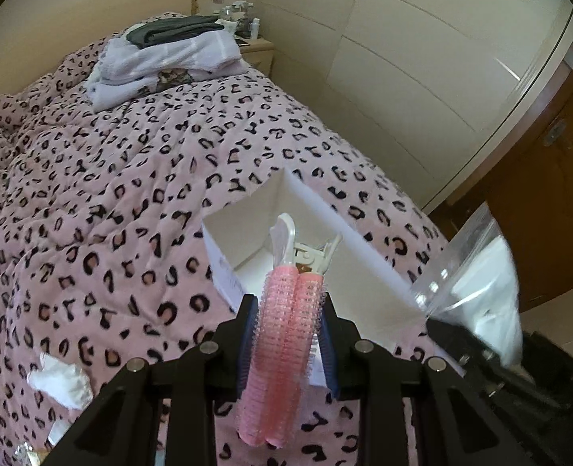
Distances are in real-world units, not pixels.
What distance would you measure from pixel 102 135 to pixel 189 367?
2.180 ft

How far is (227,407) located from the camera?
264 mm

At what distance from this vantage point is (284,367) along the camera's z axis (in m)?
0.09

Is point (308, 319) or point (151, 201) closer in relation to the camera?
point (308, 319)

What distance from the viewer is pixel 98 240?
0.34m

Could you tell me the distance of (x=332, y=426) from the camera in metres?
0.28

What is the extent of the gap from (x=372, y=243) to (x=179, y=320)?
348 mm

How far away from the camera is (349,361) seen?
0.237 ft

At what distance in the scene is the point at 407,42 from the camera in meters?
0.66

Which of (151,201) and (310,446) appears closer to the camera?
(310,446)

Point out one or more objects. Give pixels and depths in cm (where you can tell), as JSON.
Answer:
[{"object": "pink hair-roller clip", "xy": [283, 336], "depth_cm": 9.3}, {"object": "open white box", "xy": [253, 225], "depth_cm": 28.0}, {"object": "crumpled white tissue", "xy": [61, 381]}]

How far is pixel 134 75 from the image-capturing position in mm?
500

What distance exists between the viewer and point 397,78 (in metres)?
0.79

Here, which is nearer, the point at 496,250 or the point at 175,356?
the point at 496,250

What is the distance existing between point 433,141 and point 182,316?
40.37 inches

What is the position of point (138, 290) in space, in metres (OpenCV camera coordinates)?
(-0.222, 0.085, 0.314)

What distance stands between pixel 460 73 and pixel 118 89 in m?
1.12

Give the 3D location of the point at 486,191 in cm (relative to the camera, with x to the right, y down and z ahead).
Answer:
(112.4, -23.8, 103.3)
